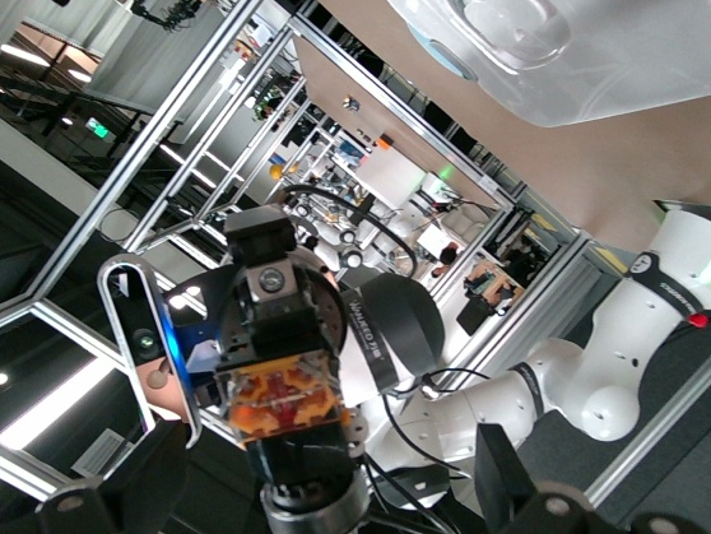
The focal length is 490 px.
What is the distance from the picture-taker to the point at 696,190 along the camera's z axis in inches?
28.51

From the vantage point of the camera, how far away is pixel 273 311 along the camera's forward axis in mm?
221

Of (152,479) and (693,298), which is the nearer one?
(152,479)

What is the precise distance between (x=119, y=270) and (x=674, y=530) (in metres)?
0.29

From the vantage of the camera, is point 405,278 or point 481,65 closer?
point 405,278

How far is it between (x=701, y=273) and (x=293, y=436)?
2.618ft

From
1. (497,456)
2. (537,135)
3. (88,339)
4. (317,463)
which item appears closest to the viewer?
(497,456)

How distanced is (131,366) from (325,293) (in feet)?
0.39

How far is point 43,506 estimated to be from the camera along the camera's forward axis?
0.346ft

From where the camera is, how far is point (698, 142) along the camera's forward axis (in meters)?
0.61

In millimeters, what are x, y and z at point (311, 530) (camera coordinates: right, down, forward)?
(-18, 109, 205)

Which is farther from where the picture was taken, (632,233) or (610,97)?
(632,233)

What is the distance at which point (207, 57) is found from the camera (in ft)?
4.21

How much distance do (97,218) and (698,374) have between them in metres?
1.94

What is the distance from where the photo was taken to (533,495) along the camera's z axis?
11.2 centimetres

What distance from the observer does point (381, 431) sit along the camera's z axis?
2.274 ft

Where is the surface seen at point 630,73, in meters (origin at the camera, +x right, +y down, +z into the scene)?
(0.175, -0.123, 0.304)

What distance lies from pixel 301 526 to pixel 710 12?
29.1 cm

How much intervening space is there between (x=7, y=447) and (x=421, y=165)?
229.9 cm

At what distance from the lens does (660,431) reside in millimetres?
1629

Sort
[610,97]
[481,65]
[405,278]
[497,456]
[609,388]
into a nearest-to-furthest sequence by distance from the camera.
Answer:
[497,456], [610,97], [405,278], [481,65], [609,388]

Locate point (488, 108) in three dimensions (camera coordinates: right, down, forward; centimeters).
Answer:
(30.0, -35.6, 109.1)

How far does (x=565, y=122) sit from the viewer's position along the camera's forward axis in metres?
0.44
